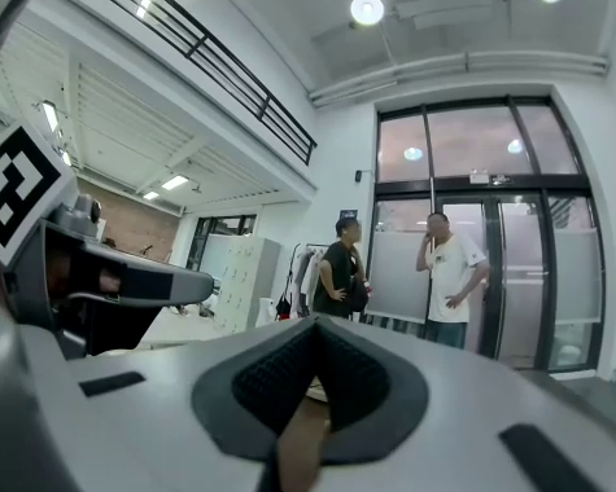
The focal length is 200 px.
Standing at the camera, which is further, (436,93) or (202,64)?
(436,93)

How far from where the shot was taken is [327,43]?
2691 mm

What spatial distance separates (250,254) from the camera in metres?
3.237

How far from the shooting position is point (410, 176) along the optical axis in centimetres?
273.3

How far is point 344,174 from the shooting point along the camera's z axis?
3.101 meters

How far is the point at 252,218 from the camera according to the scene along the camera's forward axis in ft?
15.535

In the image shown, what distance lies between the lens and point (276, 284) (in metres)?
3.373

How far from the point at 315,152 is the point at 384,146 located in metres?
1.329

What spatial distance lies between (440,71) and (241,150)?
3.545m

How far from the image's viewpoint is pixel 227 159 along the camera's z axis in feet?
9.567

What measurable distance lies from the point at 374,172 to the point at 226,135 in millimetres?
2291

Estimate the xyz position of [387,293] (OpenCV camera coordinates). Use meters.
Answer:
(1.101, 0.679, 2.615)

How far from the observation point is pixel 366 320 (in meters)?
2.704

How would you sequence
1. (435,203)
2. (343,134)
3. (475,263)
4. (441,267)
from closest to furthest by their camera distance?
1. (475,263)
2. (441,267)
3. (435,203)
4. (343,134)

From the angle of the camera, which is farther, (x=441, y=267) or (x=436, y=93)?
(x=436, y=93)

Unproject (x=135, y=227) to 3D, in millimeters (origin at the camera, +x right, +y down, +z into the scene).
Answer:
(-5521, -471, 5118)

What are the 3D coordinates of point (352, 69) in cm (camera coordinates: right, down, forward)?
(93.7, -380.1, 318.6)

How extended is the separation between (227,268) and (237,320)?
3.167 ft

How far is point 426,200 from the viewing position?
2.531 m

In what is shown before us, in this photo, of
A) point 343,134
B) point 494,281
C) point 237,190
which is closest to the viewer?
point 494,281

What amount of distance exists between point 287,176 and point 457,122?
3023 mm

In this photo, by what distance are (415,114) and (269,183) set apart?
117.09 inches
